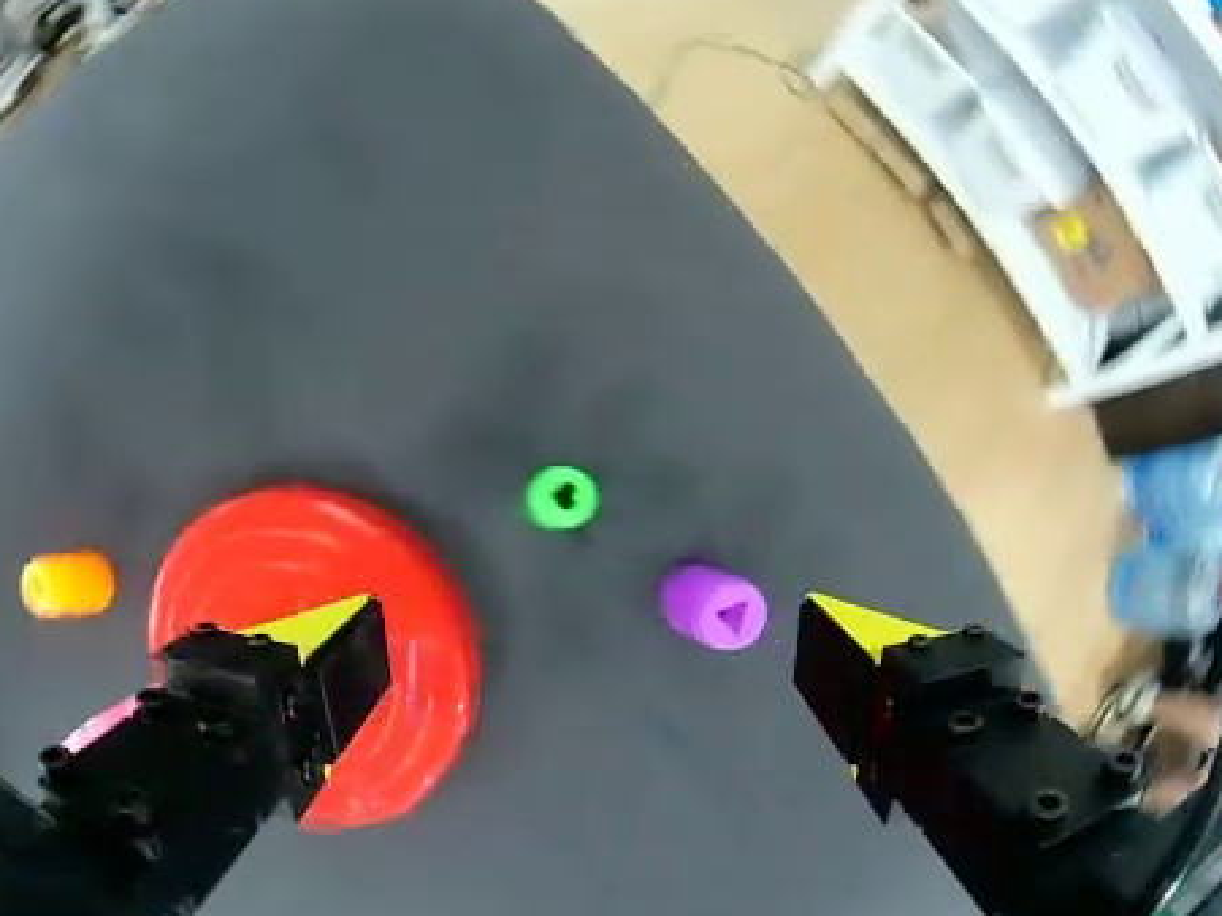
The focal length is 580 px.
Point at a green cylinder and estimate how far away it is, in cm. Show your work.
Position in the image: (564, 494)
Edge pixels: (524, 497), (600, 497)
Span in the image = 600 - 524 = 76 px
Physical span ≈ 3.0 cm
Distance from the camera = focal length × physical span / span in the image = 580 × 3.0 / 76 = 22.9 cm
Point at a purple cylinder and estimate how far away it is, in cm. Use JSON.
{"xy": [713, 602], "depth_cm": 22.3}
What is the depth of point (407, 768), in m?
0.21
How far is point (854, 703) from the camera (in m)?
0.08
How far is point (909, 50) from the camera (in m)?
1.01
